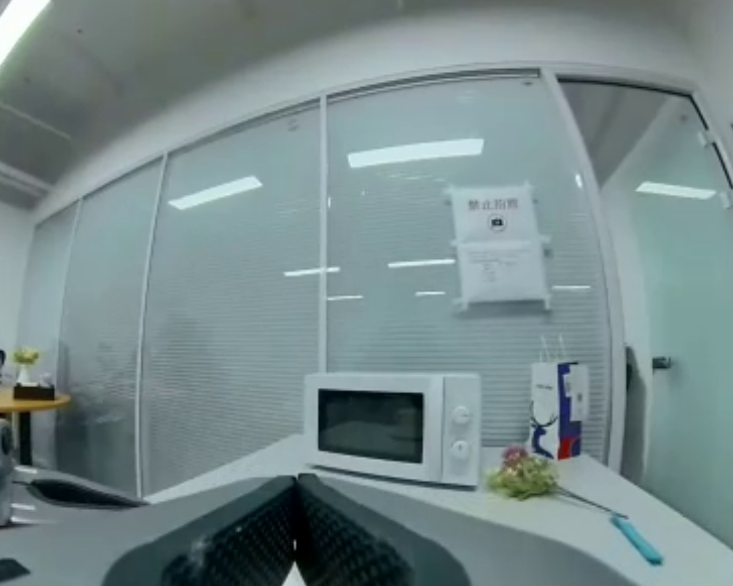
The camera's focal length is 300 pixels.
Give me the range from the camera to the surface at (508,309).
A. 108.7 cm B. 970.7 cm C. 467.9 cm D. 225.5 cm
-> A. 108.7 cm
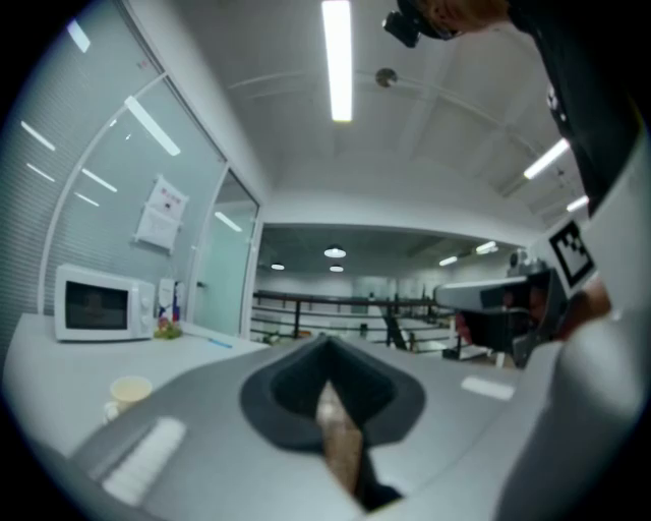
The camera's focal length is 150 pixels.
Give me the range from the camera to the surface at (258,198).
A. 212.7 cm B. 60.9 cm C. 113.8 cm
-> A. 212.7 cm
